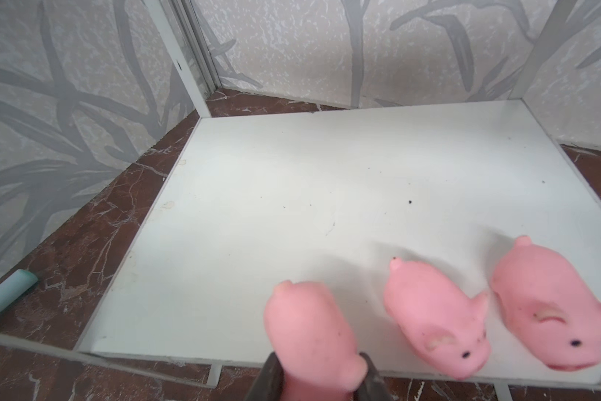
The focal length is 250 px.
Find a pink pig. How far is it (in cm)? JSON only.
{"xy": [312, 343], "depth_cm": 8.5}
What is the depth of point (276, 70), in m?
0.573
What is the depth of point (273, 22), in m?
0.497
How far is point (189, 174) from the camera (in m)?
0.199
